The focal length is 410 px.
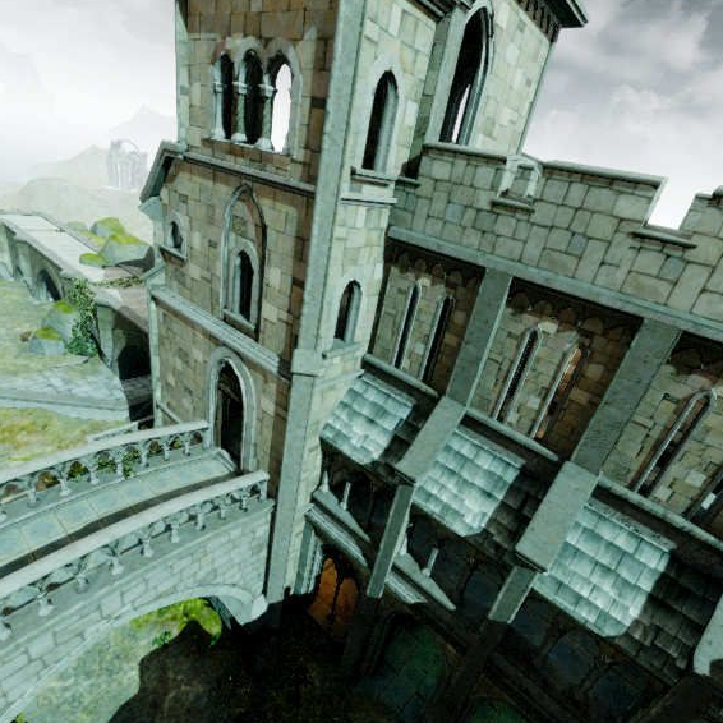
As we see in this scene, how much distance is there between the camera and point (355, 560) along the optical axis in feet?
40.5

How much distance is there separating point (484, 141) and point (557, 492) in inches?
401

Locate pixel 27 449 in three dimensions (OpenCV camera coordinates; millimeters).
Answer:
(-16855, 4467, 20573)

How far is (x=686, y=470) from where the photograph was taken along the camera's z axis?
303 inches

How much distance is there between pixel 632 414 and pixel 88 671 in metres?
17.4

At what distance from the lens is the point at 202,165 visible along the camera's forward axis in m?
11.3

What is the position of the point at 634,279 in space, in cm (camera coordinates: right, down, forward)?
(497, -148, 748)

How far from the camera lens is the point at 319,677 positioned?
44.9 ft

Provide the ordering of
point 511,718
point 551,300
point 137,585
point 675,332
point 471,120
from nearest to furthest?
point 675,332, point 551,300, point 137,585, point 471,120, point 511,718

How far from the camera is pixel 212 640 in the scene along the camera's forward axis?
45.9ft

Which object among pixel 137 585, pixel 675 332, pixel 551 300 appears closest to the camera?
pixel 675 332

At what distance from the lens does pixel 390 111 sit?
30.3 feet

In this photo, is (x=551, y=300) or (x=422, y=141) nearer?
(x=551, y=300)

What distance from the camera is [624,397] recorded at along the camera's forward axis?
792 centimetres

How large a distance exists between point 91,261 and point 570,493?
3248 centimetres

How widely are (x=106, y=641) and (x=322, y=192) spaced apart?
52.7ft

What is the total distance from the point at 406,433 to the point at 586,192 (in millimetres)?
6830

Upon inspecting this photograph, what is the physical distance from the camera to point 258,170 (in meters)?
9.89

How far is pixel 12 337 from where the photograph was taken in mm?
27746

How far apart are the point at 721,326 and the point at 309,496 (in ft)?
37.0

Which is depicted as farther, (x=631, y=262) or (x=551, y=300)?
(x=551, y=300)

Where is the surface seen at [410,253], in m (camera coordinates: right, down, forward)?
(1.26, -2.72, 10.53)

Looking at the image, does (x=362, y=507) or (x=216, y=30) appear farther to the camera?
(x=362, y=507)
